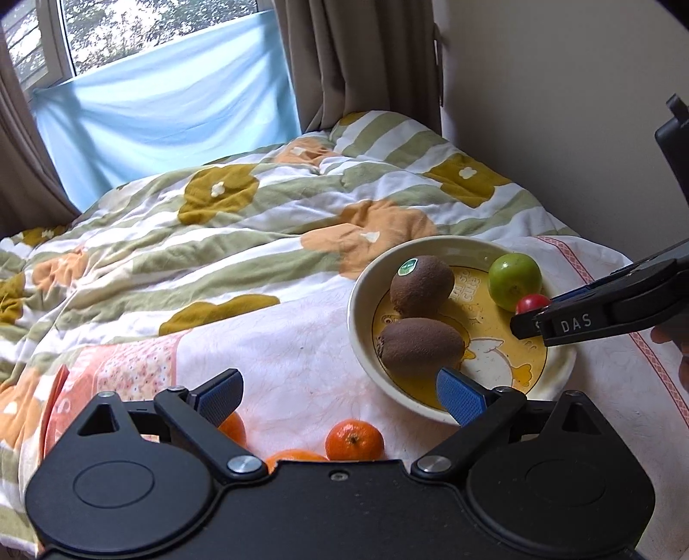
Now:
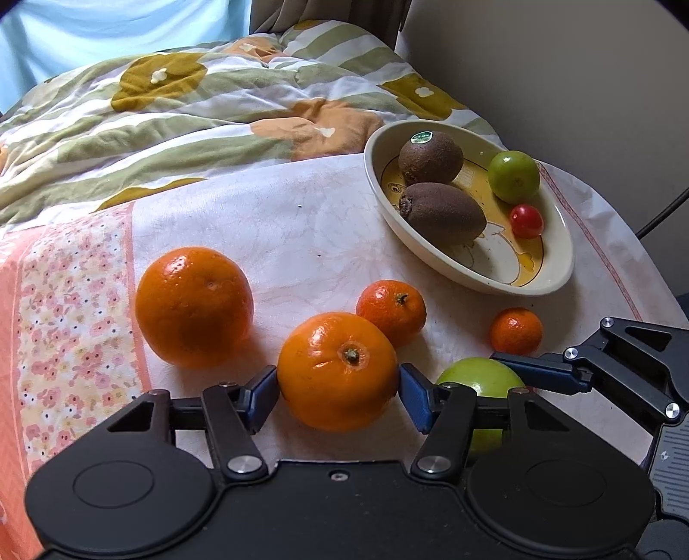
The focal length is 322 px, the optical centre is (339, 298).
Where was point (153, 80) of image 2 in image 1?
[213, 193]
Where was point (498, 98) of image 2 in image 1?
[542, 159]
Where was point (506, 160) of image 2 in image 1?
[504, 266]
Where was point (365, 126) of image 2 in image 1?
[409, 224]
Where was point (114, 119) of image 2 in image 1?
[182, 233]
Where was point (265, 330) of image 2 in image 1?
[261, 453]
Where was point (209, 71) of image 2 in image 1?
[261, 184]
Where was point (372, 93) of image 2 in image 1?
[414, 187]
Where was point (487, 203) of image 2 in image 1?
[487, 317]
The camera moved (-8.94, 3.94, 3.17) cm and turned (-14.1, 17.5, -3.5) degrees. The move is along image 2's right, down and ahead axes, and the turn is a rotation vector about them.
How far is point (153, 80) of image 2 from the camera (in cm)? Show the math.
In image 1: (213, 193)
Lens distortion: too large to triangulate
Depth by eye ≈ 55.6 cm
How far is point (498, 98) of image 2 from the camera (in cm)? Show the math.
In image 1: (542, 159)
Lens distortion: too large to triangulate
Depth by eye ≈ 79.8 cm
